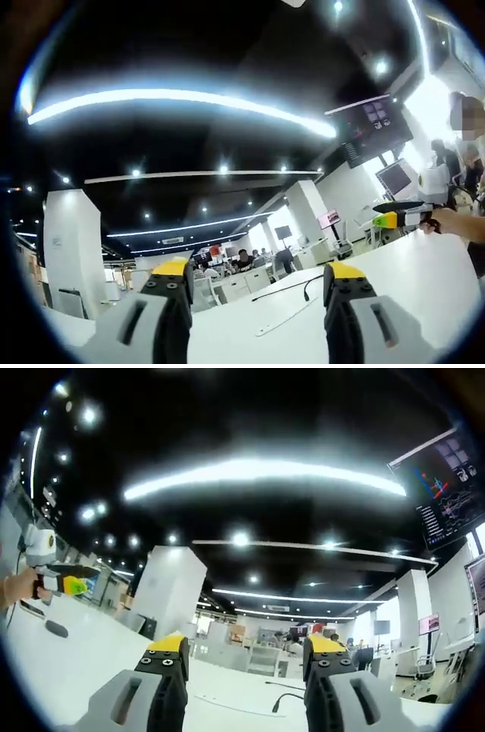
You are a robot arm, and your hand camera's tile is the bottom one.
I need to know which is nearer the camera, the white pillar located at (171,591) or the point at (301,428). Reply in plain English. Weighing the white pillar located at (171,591) against the point at (301,428) for camera distance, the nearer is the point at (301,428).
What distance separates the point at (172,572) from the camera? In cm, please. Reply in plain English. From the lens, the point at (172,572) is about 293.9 centimeters away.
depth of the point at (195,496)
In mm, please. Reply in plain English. From the viewpoint of this photo, the point at (195,496) is 2514 millimeters away.
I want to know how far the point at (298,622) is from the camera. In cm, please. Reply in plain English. The point at (298,622) lies at roughly 535.0 centimeters from the camera.
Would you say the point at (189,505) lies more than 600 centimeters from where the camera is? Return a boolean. False
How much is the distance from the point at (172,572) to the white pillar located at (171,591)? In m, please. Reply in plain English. The white pillar located at (171,591) lies at a distance from the point at (172,572) of about 0.397 meters.
